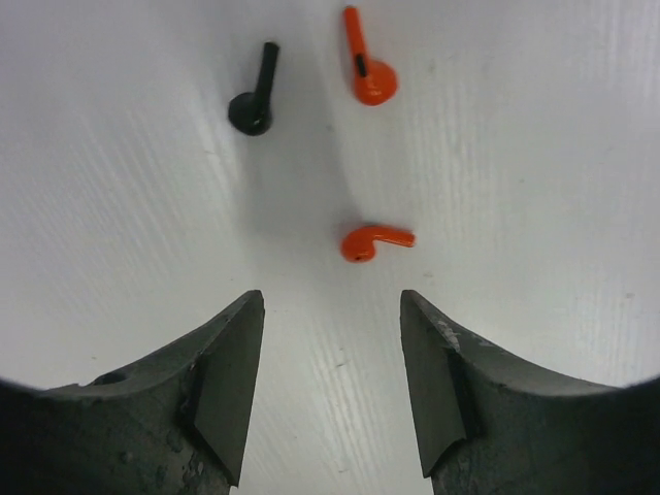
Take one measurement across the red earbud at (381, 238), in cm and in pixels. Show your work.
Real span ≈ 3.0 cm
Edge pixels: (341, 251), (406, 231)
Span in pixels = √((406 - 341)² + (251 - 231)²) = 68 px
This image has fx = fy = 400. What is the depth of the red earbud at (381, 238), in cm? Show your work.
Distance = focal length × real span / span in pixels = 400 × 3.0 / 68 = 17.6 cm
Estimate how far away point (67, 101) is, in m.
0.146
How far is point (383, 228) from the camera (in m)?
0.175
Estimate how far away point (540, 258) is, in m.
0.187
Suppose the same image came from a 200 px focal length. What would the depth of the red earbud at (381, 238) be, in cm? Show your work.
Distance = focal length × real span / span in pixels = 200 × 3.0 / 68 = 8.8 cm
